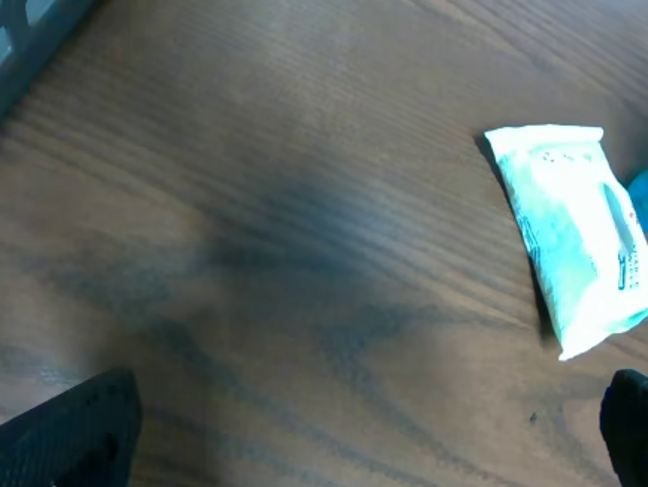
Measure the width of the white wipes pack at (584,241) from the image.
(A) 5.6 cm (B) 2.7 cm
(A) 5.6 cm

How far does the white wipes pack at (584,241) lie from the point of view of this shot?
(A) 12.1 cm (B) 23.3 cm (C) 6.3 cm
(B) 23.3 cm

